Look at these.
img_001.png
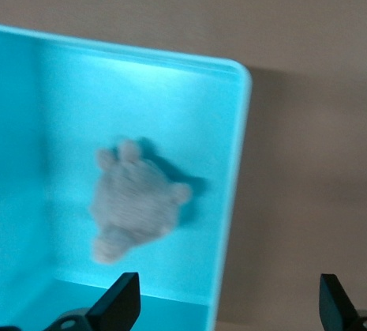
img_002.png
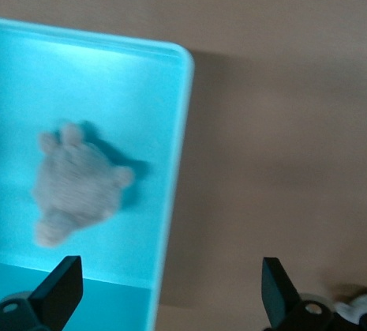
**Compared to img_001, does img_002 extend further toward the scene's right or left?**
Right.

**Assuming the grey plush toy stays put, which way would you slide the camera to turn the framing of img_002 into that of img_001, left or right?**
Left.

